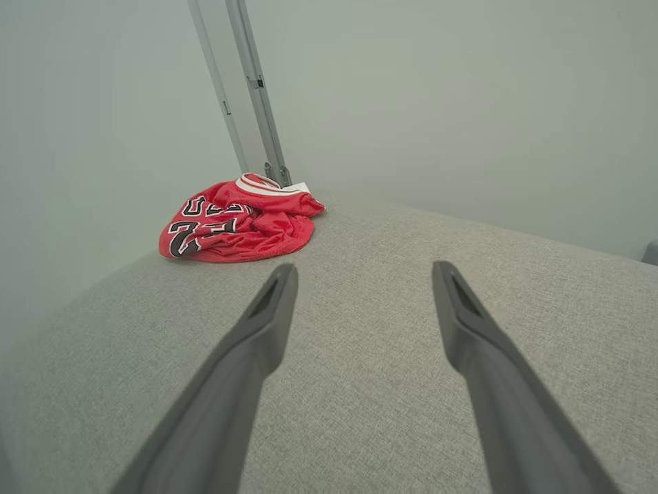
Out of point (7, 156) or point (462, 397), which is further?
point (7, 156)

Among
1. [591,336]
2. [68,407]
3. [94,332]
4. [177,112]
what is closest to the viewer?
[591,336]

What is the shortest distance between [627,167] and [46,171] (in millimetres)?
997

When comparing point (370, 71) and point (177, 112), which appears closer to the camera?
point (370, 71)

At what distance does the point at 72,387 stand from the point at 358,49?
2.364 feet

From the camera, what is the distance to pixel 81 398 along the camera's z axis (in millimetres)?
303

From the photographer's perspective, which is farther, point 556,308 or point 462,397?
point 556,308

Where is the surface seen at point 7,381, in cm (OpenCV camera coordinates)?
(-32.6, 13.6, 34.7)

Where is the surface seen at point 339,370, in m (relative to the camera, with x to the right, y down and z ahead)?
(0.008, 0.095, 0.260)

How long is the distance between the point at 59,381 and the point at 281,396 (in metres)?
0.23

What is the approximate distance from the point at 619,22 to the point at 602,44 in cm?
3.0

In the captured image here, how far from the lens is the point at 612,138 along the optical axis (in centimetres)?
48.2

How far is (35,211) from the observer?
63.8 centimetres

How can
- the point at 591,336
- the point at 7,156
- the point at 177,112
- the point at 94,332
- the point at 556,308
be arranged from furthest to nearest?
the point at 177,112, the point at 7,156, the point at 94,332, the point at 556,308, the point at 591,336

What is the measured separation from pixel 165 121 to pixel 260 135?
0.942 ft

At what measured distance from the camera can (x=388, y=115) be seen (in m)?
0.72

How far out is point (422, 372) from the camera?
0.24 m

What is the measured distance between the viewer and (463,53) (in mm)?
563

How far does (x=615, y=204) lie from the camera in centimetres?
52.0

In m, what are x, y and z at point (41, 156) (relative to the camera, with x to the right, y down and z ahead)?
(-0.521, -0.164, 0.627)

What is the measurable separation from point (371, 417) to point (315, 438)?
3.9cm

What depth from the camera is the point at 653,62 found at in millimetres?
408

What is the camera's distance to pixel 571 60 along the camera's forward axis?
0.47m
